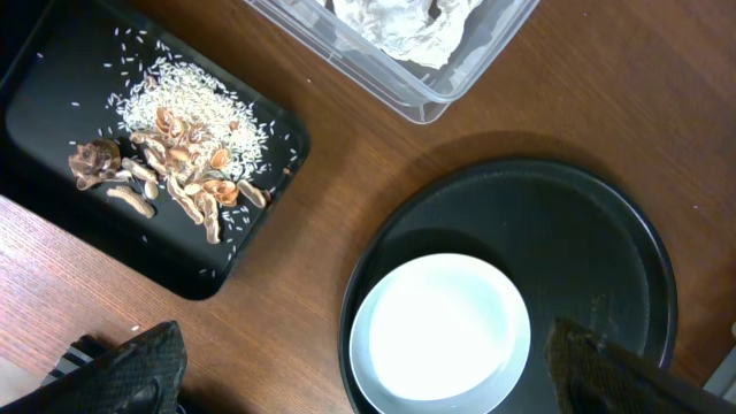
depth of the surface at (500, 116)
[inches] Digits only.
14.9
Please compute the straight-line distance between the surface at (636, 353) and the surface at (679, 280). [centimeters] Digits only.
9.7
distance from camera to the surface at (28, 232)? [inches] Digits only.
13.3
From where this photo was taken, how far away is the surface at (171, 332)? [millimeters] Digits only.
90
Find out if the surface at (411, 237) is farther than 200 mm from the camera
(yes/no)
yes
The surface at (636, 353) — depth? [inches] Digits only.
16.5
